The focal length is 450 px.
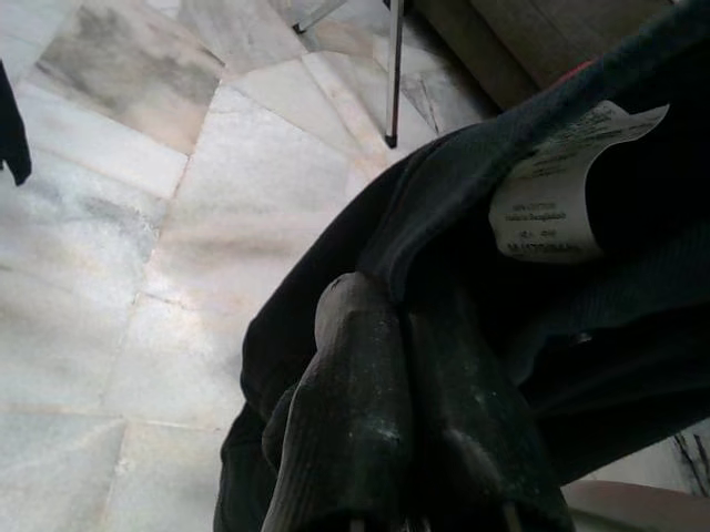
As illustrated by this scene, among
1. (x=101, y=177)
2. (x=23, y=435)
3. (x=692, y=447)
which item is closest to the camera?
(x=23, y=435)

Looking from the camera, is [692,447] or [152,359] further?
[692,447]

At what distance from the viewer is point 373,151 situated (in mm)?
1082

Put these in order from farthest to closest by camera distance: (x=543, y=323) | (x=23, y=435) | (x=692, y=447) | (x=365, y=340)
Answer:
(x=692, y=447)
(x=23, y=435)
(x=543, y=323)
(x=365, y=340)

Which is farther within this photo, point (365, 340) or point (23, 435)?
point (23, 435)

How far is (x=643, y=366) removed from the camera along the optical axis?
0.099 metres

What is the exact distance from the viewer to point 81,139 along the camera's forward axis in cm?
80.5

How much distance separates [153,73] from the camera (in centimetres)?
93.6

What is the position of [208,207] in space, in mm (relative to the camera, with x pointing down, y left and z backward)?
(-106, 284, -837)

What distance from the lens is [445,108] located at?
4.210 ft

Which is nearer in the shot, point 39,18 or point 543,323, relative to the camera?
point 543,323

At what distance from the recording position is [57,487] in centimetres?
57.3

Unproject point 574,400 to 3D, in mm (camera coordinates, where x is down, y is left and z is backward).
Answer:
(34, -54, -111)

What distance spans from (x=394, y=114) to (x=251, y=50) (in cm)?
38.5

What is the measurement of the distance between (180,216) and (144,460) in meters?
0.408

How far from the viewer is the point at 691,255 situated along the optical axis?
74mm

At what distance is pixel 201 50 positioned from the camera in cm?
101.8

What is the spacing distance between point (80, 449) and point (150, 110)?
634 mm

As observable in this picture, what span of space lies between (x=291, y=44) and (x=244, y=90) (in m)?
0.237

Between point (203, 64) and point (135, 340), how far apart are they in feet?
2.135

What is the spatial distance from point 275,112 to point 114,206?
0.420 meters

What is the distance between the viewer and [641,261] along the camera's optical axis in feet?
0.255

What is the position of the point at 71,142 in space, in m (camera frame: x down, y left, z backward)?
(-0.219, 0.516, -0.794)
